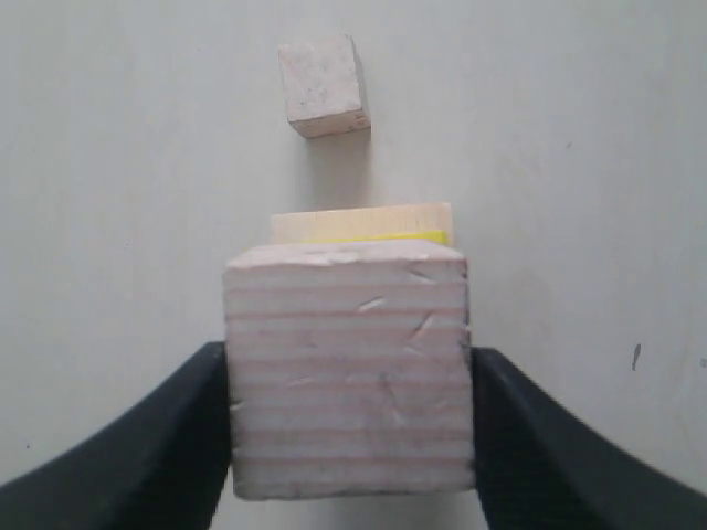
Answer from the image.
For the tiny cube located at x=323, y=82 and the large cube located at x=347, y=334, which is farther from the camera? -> tiny cube
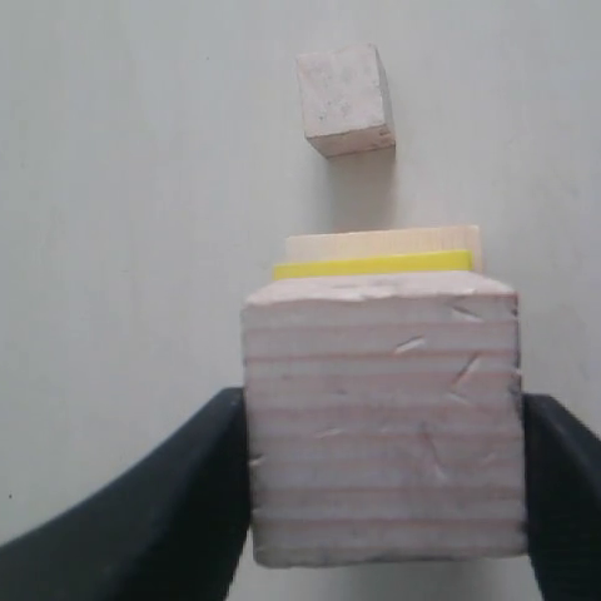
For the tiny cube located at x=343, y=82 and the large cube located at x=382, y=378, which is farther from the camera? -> tiny cube
